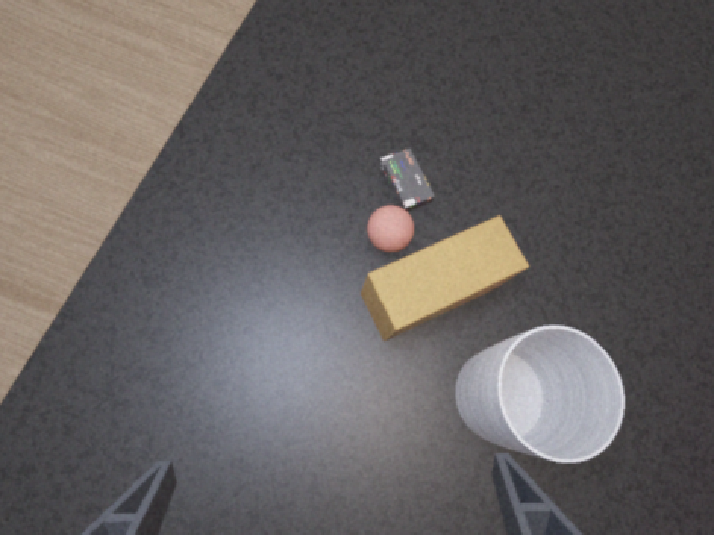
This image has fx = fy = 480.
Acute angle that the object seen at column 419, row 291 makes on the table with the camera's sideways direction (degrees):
25°
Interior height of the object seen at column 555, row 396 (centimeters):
11 centimetres
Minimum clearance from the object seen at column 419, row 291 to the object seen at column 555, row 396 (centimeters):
4 centimetres
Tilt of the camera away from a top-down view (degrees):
17°
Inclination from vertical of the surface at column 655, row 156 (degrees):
90°
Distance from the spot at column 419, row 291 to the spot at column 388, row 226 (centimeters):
7 centimetres
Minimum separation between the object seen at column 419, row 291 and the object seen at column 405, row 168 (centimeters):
5 centimetres
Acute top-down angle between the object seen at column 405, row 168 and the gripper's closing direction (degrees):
67°
